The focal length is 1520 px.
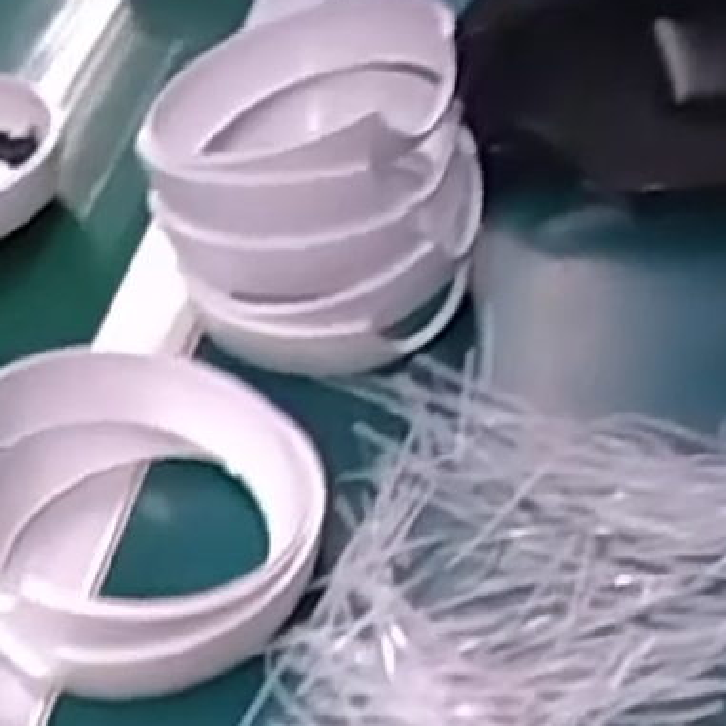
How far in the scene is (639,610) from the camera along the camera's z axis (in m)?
0.47

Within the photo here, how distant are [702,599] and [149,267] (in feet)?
0.88

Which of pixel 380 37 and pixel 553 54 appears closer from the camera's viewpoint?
pixel 380 37

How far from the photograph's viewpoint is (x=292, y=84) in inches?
23.68

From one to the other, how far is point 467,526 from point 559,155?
0.20 metres

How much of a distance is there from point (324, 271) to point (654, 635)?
0.17 meters

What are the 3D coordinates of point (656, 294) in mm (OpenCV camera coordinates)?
(118, -28, 614)

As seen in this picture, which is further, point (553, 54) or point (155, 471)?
point (553, 54)

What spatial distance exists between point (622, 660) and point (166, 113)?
0.880 feet

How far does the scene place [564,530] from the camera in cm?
50.1

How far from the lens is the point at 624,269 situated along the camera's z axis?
630mm

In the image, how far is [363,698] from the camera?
0.45m

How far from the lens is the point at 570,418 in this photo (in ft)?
1.77

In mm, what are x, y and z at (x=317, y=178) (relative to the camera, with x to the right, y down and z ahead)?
(-16, -63, 513)

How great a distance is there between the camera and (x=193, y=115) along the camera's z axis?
58.6 cm

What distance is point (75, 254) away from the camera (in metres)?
0.69

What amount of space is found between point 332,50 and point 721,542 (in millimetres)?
245

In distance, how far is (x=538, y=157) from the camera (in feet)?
2.12

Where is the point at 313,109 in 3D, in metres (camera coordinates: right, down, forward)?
(-0.020, -0.102, 0.604)

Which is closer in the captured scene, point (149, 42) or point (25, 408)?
point (25, 408)

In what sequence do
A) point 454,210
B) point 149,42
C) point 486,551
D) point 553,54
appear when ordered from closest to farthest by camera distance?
point 486,551 < point 454,210 < point 553,54 < point 149,42

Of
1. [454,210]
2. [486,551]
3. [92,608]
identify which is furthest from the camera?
[454,210]

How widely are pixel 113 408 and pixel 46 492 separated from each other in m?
0.04
